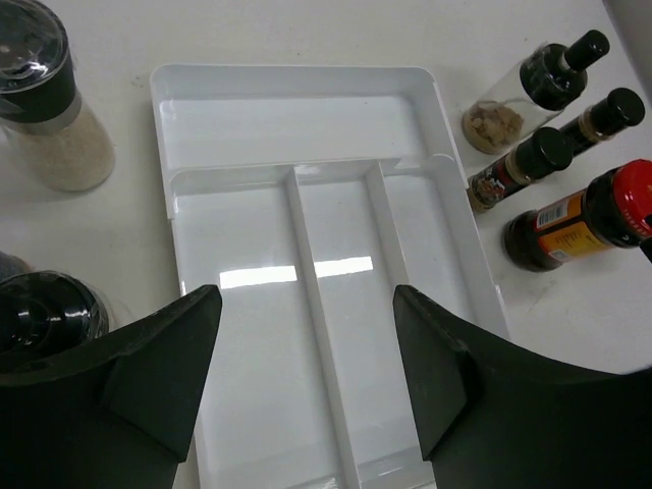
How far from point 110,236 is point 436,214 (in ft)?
0.977

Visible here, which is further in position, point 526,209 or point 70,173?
point 526,209

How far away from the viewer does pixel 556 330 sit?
41.0 centimetres

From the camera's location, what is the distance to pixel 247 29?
40.4 centimetres

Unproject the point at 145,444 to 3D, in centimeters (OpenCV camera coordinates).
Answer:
(-3.8, 4.3, 8.6)

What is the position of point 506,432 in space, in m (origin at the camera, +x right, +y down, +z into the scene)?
(0.030, 0.029, 0.063)

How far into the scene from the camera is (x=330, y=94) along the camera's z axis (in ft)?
1.319

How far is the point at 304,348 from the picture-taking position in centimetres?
32.8

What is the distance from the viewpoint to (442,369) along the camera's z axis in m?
0.094

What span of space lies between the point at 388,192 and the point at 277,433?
0.783ft

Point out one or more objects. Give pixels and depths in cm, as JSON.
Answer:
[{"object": "tray stand slim black-capped bottles", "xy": [535, 86], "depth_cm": 35.8}, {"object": "red-capped amber jar", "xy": [591, 218], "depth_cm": 32.3}, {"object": "black-capped bottle", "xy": [41, 311], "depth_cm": 17.7}, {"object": "whitish grey-lidded jar", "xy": [50, 107], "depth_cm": 22.3}]

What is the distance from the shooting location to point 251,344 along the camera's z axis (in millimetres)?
318

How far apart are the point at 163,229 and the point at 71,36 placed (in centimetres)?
19.8

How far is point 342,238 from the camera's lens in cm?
36.4

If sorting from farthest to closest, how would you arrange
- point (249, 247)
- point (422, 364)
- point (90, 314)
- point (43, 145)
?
point (249, 247)
point (43, 145)
point (90, 314)
point (422, 364)

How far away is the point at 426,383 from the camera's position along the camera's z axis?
108 millimetres

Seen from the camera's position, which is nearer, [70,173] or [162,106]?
[70,173]

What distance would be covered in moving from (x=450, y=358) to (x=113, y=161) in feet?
1.065
